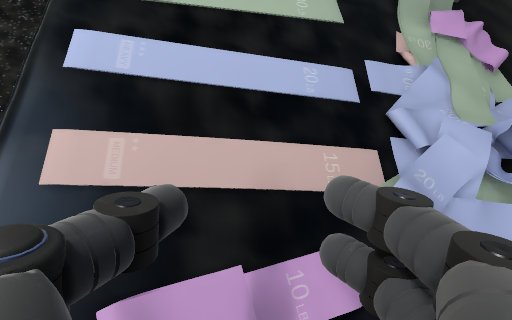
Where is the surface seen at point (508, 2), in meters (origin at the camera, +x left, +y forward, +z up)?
(-0.468, 0.565, 0.292)

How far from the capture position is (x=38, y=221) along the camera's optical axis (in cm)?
22.4

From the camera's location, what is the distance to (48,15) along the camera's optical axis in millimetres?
312

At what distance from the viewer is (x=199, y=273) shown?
0.767 ft

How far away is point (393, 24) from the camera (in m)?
0.444

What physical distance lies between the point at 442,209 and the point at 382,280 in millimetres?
221

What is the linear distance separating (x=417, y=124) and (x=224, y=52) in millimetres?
229

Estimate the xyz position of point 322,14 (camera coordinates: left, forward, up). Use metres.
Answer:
(-0.090, 0.411, 0.196)

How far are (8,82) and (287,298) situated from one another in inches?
41.76

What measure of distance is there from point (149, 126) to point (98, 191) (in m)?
0.072

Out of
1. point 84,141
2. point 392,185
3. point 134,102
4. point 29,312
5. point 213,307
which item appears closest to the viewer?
point 29,312

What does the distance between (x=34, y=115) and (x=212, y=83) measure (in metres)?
0.160

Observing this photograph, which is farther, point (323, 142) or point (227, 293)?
point (323, 142)

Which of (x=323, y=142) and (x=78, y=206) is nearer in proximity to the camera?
(x=78, y=206)

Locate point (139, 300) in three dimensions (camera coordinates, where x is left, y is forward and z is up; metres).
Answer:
(0.080, 0.210, -0.097)

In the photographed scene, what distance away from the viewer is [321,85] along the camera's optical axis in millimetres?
351

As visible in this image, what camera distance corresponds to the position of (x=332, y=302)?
0.244 m

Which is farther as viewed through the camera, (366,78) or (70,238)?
(366,78)

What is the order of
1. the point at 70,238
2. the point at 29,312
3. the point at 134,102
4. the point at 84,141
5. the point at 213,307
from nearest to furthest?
the point at 29,312
the point at 70,238
the point at 213,307
the point at 84,141
the point at 134,102

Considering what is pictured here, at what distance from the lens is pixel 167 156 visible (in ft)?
0.880

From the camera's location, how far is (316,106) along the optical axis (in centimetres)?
33.8

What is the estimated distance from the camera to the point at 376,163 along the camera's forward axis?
32.0 cm

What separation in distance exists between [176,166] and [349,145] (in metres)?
0.180
